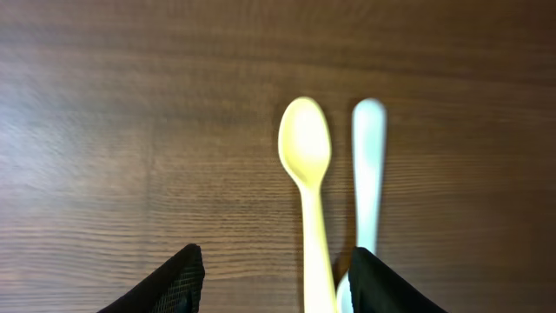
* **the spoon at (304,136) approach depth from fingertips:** 93 millimetres
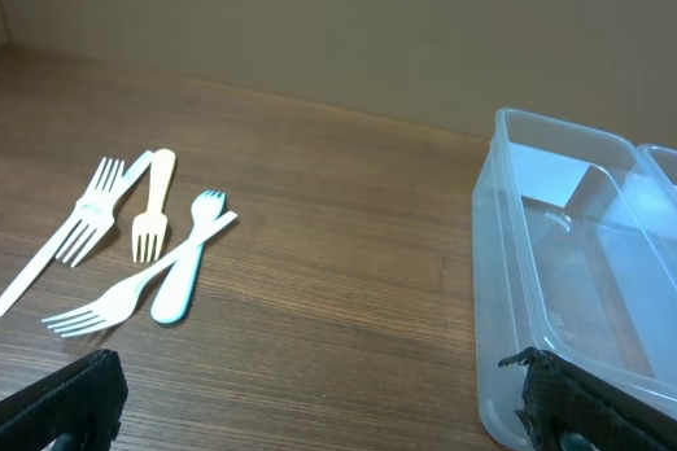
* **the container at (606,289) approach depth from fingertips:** 243 millimetres
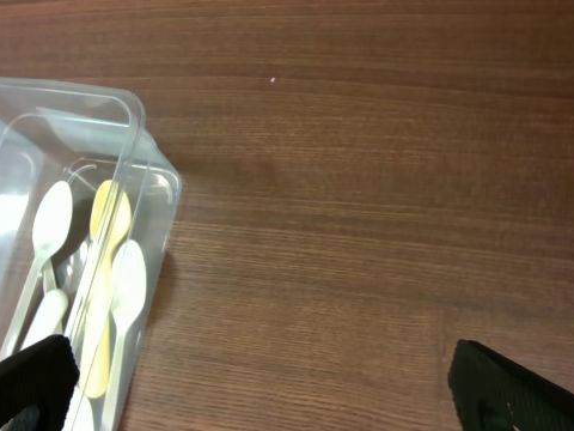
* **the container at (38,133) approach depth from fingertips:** 225 millimetres
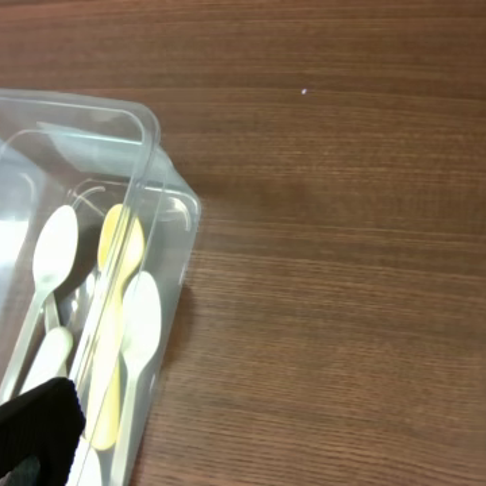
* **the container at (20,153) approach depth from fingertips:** 218 millimetres
